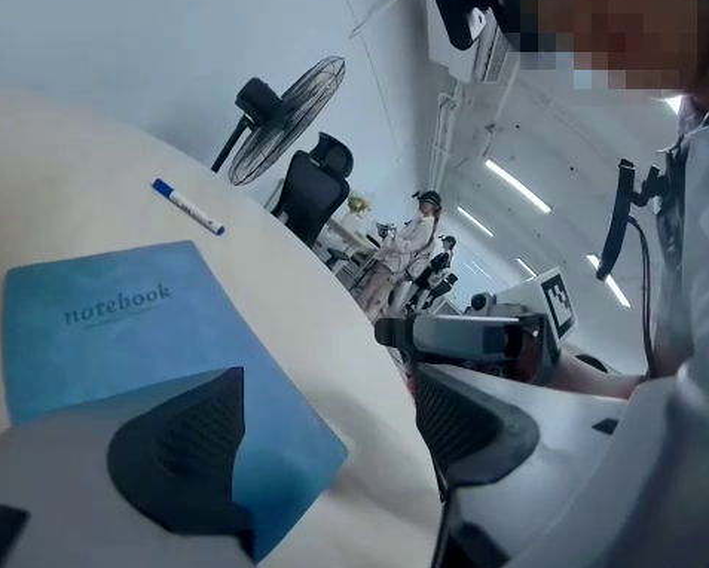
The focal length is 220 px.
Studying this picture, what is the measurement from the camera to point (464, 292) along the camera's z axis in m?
5.347

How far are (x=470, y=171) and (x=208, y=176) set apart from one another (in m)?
5.725

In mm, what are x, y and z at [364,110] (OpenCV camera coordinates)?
(155, -1860, 2019)

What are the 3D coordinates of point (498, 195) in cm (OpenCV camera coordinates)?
(350.4, -202.1, 471.4)

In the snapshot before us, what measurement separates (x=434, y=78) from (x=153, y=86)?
3.315 meters

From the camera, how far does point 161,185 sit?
262mm

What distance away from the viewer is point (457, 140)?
12.232 feet

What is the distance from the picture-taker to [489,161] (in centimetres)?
308.0

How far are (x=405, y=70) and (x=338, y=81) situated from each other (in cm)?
214.9

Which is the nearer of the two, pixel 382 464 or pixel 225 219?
pixel 382 464

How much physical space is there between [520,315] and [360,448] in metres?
0.195

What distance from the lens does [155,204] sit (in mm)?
236

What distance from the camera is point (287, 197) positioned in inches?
51.81

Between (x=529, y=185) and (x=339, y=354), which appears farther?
(x=529, y=185)

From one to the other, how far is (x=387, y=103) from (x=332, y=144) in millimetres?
1791

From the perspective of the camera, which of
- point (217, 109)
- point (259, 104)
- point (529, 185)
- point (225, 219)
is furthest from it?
point (529, 185)

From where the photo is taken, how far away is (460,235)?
5.853 metres

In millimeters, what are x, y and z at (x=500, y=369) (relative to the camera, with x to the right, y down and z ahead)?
(128, 77, 180)

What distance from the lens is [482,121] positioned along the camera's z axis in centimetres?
286.2

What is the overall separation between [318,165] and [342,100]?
1.157 m

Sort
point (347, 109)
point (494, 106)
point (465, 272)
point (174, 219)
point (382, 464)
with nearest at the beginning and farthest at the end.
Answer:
point (382, 464), point (174, 219), point (347, 109), point (494, 106), point (465, 272)

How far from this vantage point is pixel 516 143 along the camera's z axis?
9.409ft

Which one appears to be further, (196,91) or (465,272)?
(465,272)
